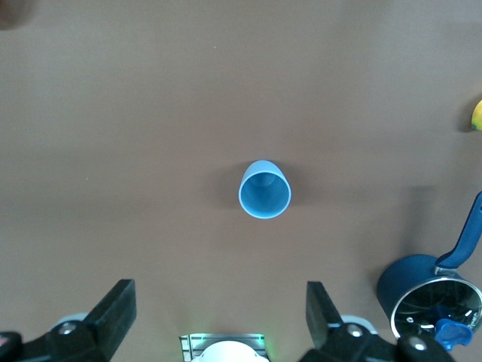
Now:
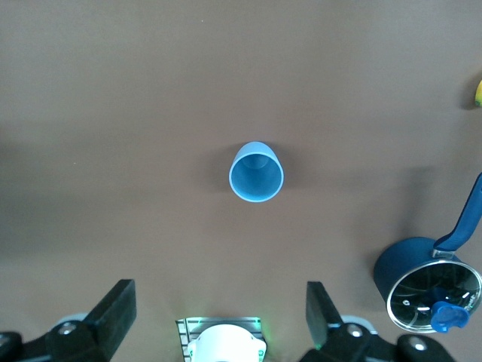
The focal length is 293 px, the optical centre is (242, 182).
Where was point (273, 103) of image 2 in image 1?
[281, 124]
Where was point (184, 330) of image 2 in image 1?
[188, 347]
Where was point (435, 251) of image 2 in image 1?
[437, 268]
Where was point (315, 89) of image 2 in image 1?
[320, 111]
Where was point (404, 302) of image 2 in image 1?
[407, 320]
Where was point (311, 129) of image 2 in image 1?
[316, 149]
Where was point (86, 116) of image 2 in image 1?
[101, 134]
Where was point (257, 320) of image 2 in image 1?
[260, 337]
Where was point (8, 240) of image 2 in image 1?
[17, 253]
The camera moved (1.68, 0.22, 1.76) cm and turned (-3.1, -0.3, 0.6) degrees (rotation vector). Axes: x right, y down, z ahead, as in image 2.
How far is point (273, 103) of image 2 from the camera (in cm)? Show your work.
Same point in image 1: (281, 124)
Lens distortion: small
Without the rotation = (281, 124) rotated by (3.1, 0.3, -0.6) degrees = (282, 107)
Disparity in x = 282 - 273 = 9 px, too small to triangulate
Depth: about 48.0 cm
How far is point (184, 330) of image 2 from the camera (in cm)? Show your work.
Same point in image 1: (188, 347)
Lens distortion: small
Without the rotation = (188, 347) rotated by (3.1, 0.3, -0.6) degrees = (193, 327)
Disparity in x = 193 - 184 = 9 px, too small to triangulate
Depth: about 68.9 cm
